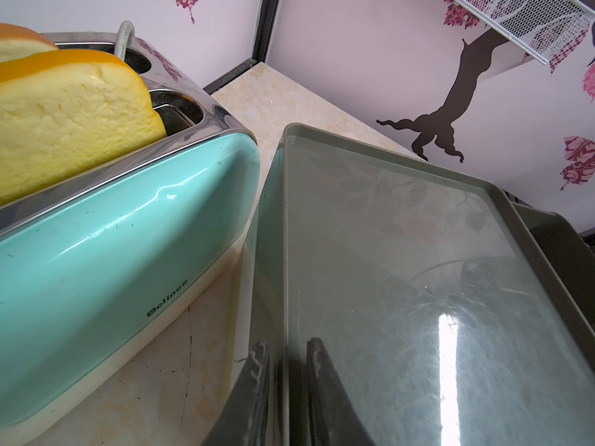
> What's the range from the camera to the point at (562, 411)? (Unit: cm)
From the viewpoint of this photo, the point at (562, 411) is 13.4 cm away.
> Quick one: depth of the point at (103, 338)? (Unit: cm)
The distance between the lens and the point at (103, 338) is 17.2 cm.
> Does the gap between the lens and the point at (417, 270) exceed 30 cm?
no
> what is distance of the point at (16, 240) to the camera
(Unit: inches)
In camera coordinates, the point at (16, 240) has a depth of 3.9 in.
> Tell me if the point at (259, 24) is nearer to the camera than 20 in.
no
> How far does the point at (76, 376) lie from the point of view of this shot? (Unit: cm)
From the lens, the point at (76, 376) is about 17.8 cm away.
